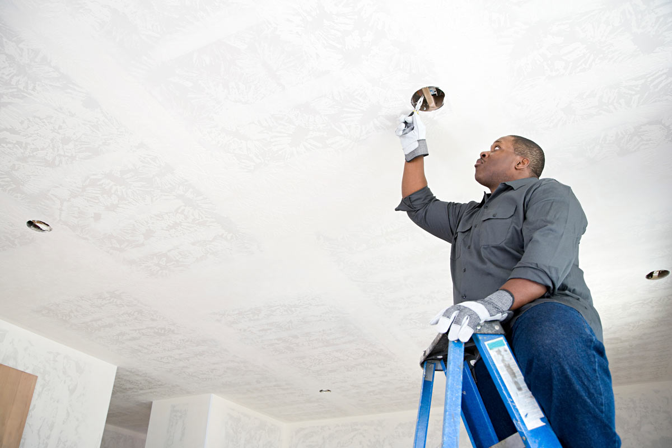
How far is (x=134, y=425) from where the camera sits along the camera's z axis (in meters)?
7.02

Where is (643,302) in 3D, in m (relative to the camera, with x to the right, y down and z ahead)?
(2.27, 0.58, 3.76)

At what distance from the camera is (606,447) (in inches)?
45.6

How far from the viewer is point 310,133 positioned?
235 centimetres

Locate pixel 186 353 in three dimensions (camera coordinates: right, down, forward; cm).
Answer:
(-140, 121, 477)

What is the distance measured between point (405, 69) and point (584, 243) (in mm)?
1794

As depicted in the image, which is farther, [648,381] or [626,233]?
[648,381]

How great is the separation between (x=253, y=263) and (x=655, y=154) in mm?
2325

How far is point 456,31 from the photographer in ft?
6.26

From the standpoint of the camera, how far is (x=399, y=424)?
610 cm

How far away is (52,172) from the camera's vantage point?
2.64 m

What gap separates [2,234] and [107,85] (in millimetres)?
1580

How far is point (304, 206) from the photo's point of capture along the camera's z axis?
2.82 meters

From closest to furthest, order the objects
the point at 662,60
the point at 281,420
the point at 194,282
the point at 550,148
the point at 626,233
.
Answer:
the point at 662,60
the point at 550,148
the point at 626,233
the point at 194,282
the point at 281,420

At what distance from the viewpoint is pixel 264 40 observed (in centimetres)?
196

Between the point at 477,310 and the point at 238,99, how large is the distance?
1.41m

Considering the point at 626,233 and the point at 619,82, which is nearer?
the point at 619,82

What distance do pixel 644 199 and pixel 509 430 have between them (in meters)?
1.85

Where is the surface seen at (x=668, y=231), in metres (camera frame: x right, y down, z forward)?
(1.95, 0.04, 2.98)

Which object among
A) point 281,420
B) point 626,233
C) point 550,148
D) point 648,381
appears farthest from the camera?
point 281,420

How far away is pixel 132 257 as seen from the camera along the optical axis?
3305mm

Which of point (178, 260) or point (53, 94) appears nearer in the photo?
point (53, 94)

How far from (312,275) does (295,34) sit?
1.86 metres
